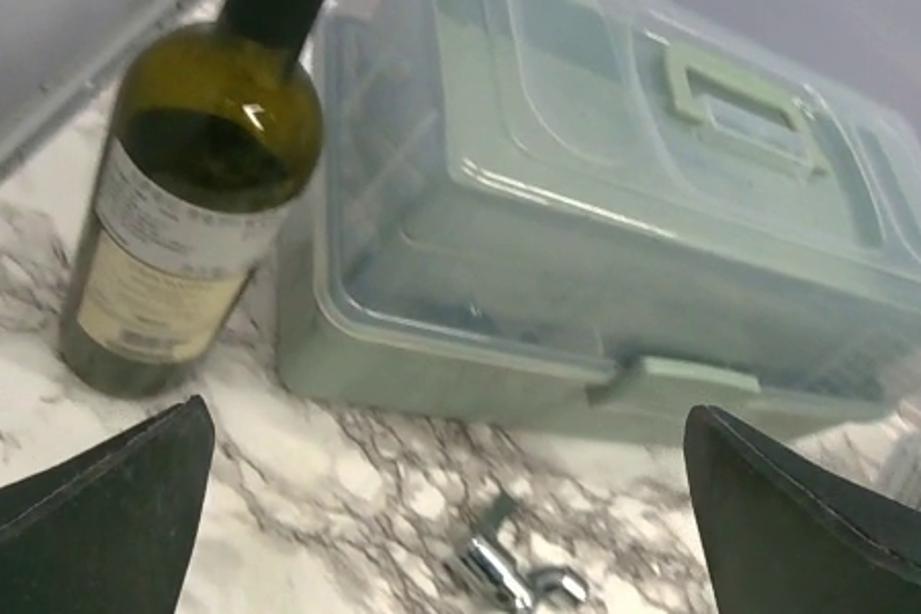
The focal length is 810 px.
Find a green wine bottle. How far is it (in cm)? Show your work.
Position in the image: (215, 132)
Edge pixels: (121, 87), (319, 138)
Size in pixels = sqrt((319 - 121)^2 + (138 - 87)^2) = 204 px
Real size: about 6.8 cm
Depth = focal length * real size / size in pixels = 810 * 6.8 / 204 = 27.0 cm
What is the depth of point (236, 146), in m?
0.274
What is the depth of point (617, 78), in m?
0.398
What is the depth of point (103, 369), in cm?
38.5
